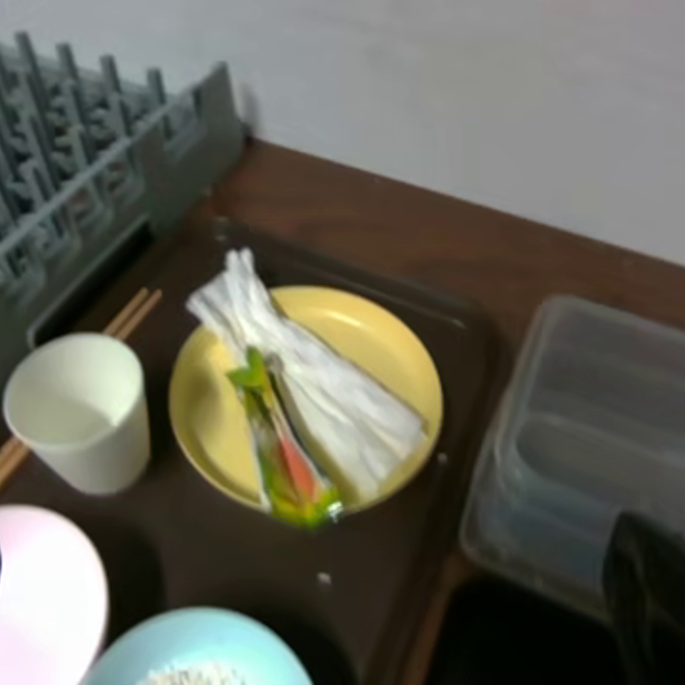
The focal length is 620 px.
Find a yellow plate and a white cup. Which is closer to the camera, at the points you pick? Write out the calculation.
Yellow plate: at (360, 330), depth ~ 47.2 cm
White cup: at (77, 389), depth ~ 38.6 cm
Comparison: 38.6 < 47.2
Answer: white cup
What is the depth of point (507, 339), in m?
0.47
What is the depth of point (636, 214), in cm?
51.7
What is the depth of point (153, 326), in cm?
48.0
